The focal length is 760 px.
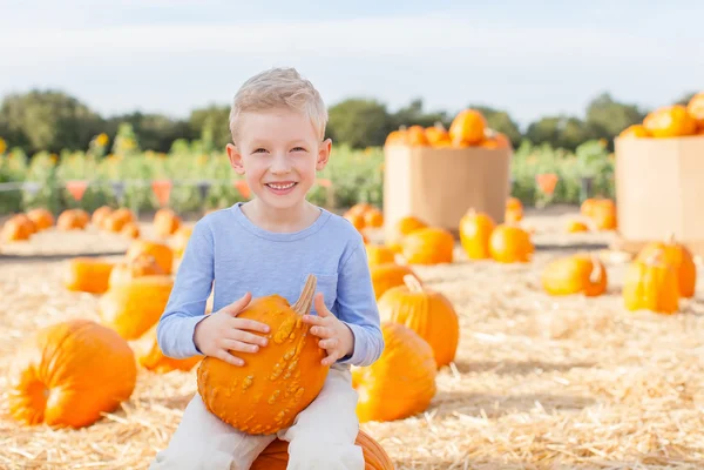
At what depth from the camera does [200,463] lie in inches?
79.2

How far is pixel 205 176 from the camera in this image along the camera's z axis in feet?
61.7

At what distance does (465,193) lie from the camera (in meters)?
10.5

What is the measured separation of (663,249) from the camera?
6.44 metres

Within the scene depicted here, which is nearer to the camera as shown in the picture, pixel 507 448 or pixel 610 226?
pixel 507 448

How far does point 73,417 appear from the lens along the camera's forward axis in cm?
351

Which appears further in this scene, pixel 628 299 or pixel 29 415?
pixel 628 299

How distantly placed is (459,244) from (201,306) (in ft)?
28.2

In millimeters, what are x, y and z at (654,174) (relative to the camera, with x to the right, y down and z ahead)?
(3545, -709, 8891)

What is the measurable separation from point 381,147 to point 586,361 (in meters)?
29.8

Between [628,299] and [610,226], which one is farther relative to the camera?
[610,226]

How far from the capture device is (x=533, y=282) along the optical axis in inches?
288

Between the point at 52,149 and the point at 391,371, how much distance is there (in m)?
32.8

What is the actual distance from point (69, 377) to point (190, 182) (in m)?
13.6

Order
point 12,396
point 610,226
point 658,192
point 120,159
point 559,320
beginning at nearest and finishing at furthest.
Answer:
point 12,396
point 559,320
point 658,192
point 610,226
point 120,159

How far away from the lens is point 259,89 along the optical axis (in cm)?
212

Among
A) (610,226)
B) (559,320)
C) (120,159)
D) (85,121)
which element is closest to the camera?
(559,320)

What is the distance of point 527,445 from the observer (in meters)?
3.10

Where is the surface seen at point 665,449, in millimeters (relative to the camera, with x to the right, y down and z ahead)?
(1261, 861, 3045)

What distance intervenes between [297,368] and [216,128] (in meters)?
31.9

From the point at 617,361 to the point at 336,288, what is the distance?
9.29ft

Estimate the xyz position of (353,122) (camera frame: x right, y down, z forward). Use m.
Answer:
(0.08, -5.38, 36.41)

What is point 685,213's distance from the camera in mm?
8820
